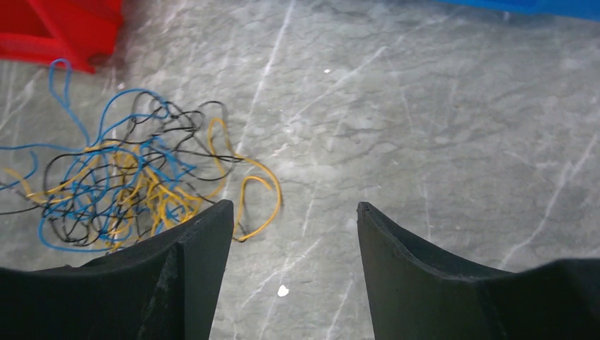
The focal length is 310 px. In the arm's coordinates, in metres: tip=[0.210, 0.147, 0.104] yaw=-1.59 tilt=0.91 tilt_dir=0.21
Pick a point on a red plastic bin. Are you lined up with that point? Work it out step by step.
Red plastic bin: at (53, 30)
Going straight down, the gripper lands at: (333, 193)
Error right in the picture ≈ -0.209 m
Error up in the picture ≈ 0.129 m
Picture right, in the arm's axes = (cos(yaw), sin(yaw)) = (cos(-1.59), sin(-1.59)) = (-0.019, -1.000)
Picture up, in the arm's axes = (-sin(yaw), cos(yaw)) = (1.000, -0.019)
Move = error right × picture right + error up × picture up = -0.209 × (-0.019, -1.000) + 0.129 × (1.000, -0.019) = (0.133, 0.207) m
New position = tip + move = (0.210, 0.147) + (0.133, 0.207) = (0.343, 0.354) m
Length of the move = √(0.133² + 0.207²) = 0.246 m
Lined up (within 0.02 m)? 0.246 ≥ 0.02, so no
